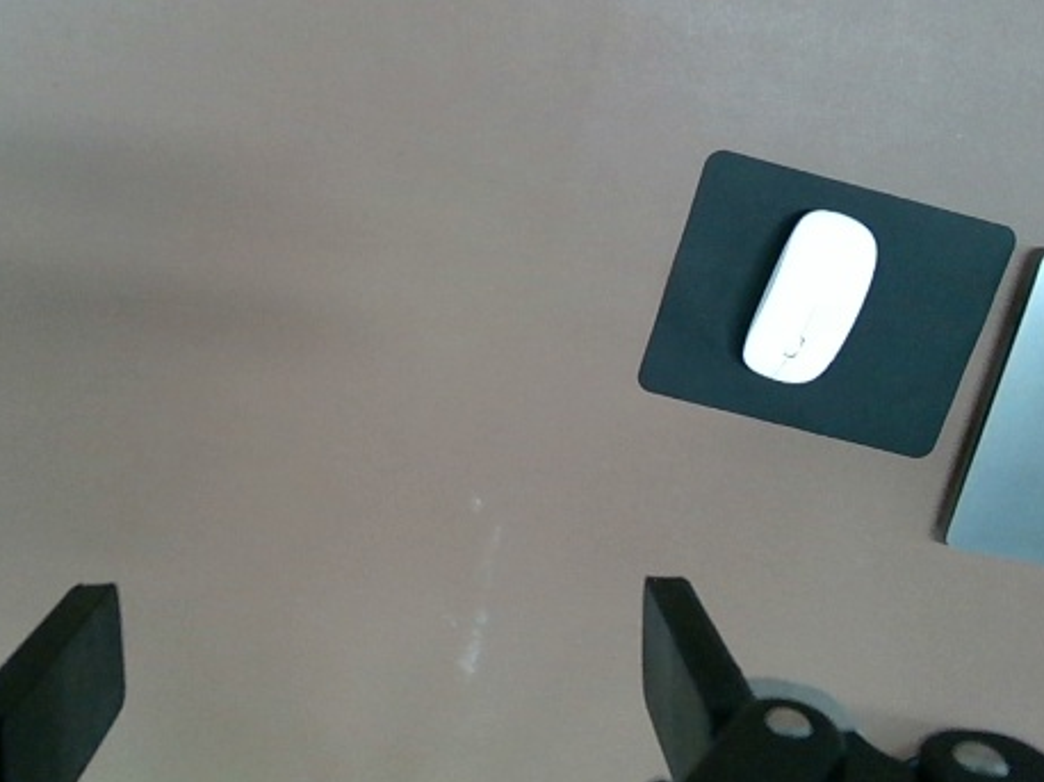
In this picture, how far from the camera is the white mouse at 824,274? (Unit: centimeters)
The white mouse at 824,274 sits about 53.7 cm away.
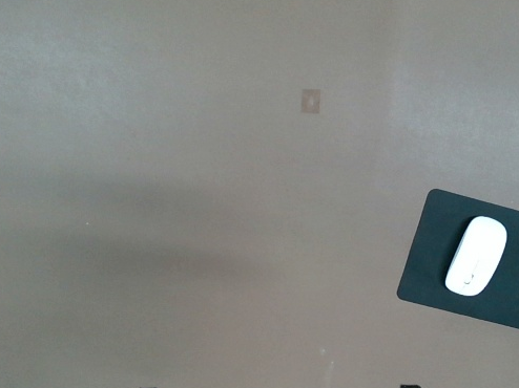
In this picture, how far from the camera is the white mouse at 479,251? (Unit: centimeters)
The white mouse at 479,251 sits about 53.9 cm away.
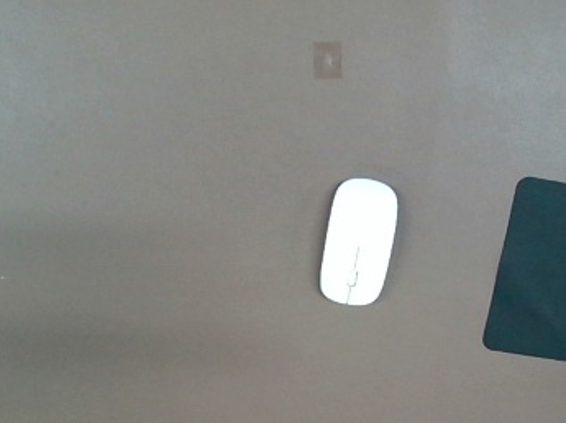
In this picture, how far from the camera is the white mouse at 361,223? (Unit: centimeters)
The white mouse at 361,223 sits about 55.2 cm away.
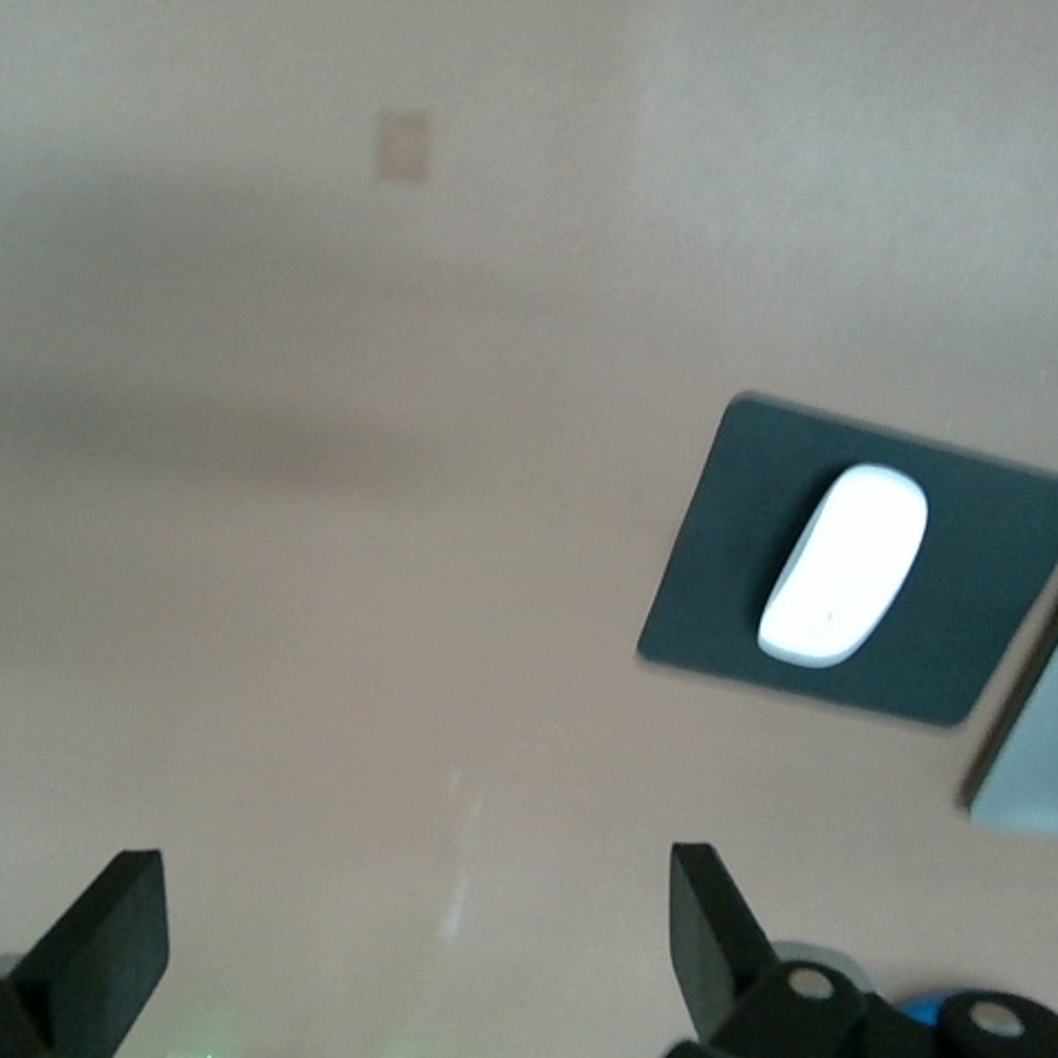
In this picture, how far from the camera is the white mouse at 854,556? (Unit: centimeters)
The white mouse at 854,556 sits about 43.4 cm away.
